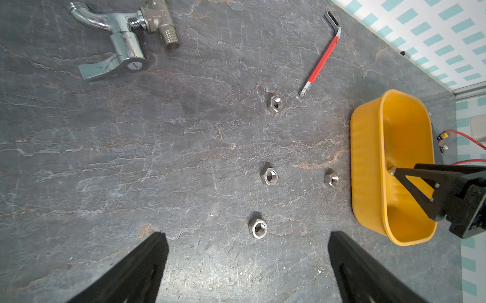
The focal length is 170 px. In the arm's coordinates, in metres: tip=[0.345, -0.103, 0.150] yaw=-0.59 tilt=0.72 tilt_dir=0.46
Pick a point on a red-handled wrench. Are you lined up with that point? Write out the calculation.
Red-handled wrench: pixel (329, 17)
Where the gripper would land, going straight down: (202, 203)
Error right in the image ~ 0.236 m
Error up in the image ~ 0.325 m
Image right, in the arm's axes = (cos(yaw), sin(yaw)) = (cos(-0.59), sin(-0.59)) = (0.831, -0.556)
Image up, in the arm's axes = (-sin(yaw), cos(yaw)) = (0.556, 0.831)
Move = error right * image right + error up * image up = 0.236 * (0.831, -0.556) + 0.325 * (0.556, 0.831) = (0.377, 0.139) m
Goal = tip + move = (0.345, -0.103) + (0.377, 0.139) = (0.722, 0.036) m
Length of the move = sqrt(0.377**2 + 0.139**2) = 0.402 m
Lined up (within 0.02 m)? 0.402 >= 0.02, so no
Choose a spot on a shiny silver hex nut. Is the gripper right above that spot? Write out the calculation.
Shiny silver hex nut: pixel (276, 103)
Where the gripper would land, going straight down: (202, 203)
Error right in the image ~ 0.110 m
Error up in the image ~ 0.140 m
Image right, in the arm's axes = (cos(yaw), sin(yaw)) = (cos(-0.59), sin(-0.59)) = (0.831, -0.556)
Image up, in the arm's axes = (-sin(yaw), cos(yaw)) = (0.556, 0.831)
Move = error right * image right + error up * image up = 0.110 * (0.831, -0.556) + 0.140 * (0.556, 0.831) = (0.169, 0.055) m
Goal = tip + move = (0.345, -0.103) + (0.169, 0.055) = (0.514, -0.048) m
Length of the move = sqrt(0.169**2 + 0.055**2) = 0.178 m
Lined up (within 0.02 m)? 0.178 >= 0.02, so no
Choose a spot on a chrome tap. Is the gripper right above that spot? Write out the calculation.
Chrome tap: pixel (152, 19)
Where the gripper would land, going straight down: (202, 203)
Error right in the image ~ -0.068 m
Error up in the image ~ 0.202 m
Image right, in the arm's axes = (cos(yaw), sin(yaw)) = (cos(-0.59), sin(-0.59)) = (0.831, -0.556)
Image up, in the arm's axes = (-sin(yaw), cos(yaw)) = (0.556, 0.831)
Move = error right * image right + error up * image up = -0.068 * (0.831, -0.556) + 0.202 * (0.556, 0.831) = (0.056, 0.206) m
Goal = tip + move = (0.345, -0.103) + (0.056, 0.206) = (0.401, 0.103) m
Length of the move = sqrt(0.056**2 + 0.206**2) = 0.213 m
Lined up (within 0.02 m)? 0.213 >= 0.02, so no
